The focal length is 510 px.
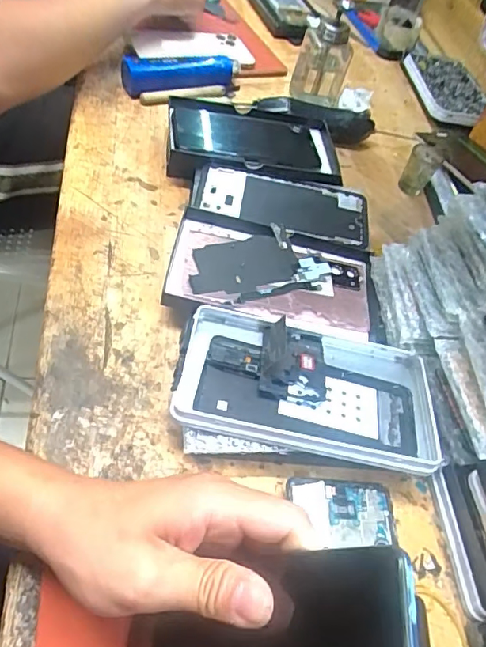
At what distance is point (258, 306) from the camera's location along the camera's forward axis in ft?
1.345

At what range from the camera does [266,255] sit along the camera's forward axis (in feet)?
1.430

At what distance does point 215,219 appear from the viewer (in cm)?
45.0

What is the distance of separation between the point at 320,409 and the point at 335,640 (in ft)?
0.551

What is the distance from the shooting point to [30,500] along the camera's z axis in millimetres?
252

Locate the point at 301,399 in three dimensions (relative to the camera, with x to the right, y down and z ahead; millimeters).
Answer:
(42, 54, 356)

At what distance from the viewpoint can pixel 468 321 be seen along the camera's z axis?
1.152 ft

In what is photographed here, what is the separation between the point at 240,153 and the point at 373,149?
193 millimetres

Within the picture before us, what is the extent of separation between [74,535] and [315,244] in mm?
317

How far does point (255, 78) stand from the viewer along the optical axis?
25.26 inches

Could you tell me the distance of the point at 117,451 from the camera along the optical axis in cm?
33.9

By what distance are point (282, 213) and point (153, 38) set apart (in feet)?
1.084

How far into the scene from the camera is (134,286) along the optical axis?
1.385ft

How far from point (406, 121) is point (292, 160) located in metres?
0.227

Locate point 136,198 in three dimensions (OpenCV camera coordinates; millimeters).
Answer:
(-102, -120, 486)

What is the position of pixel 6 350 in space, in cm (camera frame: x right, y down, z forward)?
(-54.3, 6.3, 116.3)

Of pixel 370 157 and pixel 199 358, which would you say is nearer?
pixel 199 358

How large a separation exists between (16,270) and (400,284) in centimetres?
58.5

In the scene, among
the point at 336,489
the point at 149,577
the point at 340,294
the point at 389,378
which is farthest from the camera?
the point at 340,294

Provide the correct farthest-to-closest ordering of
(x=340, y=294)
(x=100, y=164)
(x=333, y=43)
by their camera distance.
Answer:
(x=333, y=43), (x=100, y=164), (x=340, y=294)

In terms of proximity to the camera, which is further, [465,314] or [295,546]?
[465,314]

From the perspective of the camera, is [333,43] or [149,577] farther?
[333,43]

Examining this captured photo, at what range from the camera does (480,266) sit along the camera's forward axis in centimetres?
35.1
